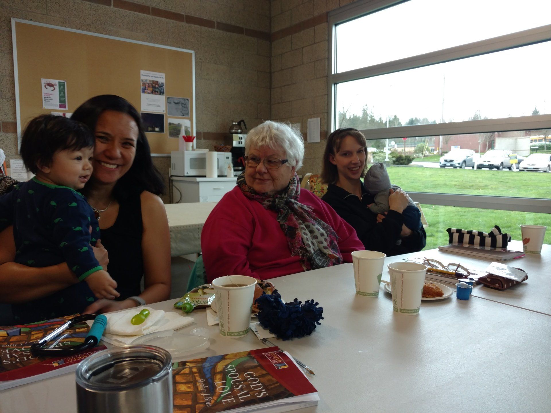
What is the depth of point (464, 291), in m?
1.15
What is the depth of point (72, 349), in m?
0.81
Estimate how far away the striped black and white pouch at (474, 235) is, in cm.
182.5
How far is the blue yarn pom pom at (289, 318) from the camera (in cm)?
88.3
